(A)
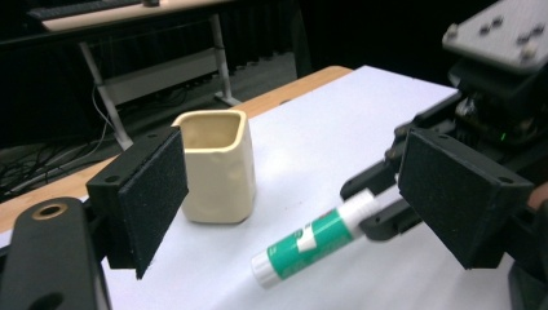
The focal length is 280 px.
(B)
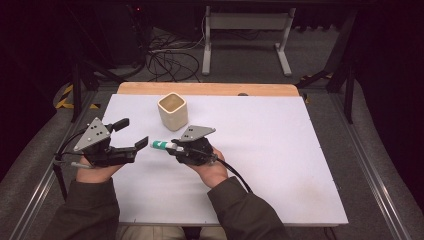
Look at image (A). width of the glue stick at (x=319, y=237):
2.2 cm
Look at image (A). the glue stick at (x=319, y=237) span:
9.2 cm
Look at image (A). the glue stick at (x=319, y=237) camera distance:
18.1 cm
